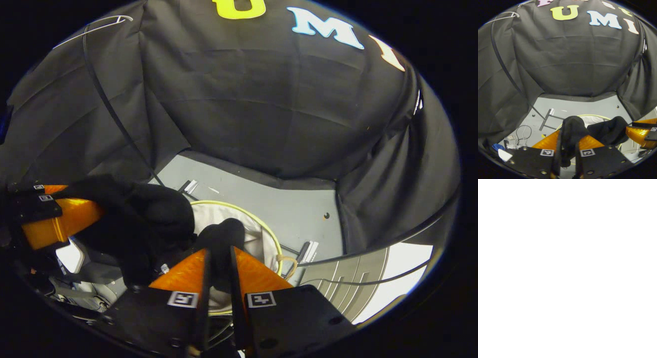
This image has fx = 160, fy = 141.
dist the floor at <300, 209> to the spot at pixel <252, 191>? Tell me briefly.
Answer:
I'd say 30.9 centimeters.
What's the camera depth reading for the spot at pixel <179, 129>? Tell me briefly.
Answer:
90.2 centimeters.
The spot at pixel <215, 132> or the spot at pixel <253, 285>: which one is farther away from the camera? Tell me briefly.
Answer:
Probably the spot at pixel <215, 132>.
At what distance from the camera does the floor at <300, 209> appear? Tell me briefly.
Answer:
Maybe 88.2 centimeters.
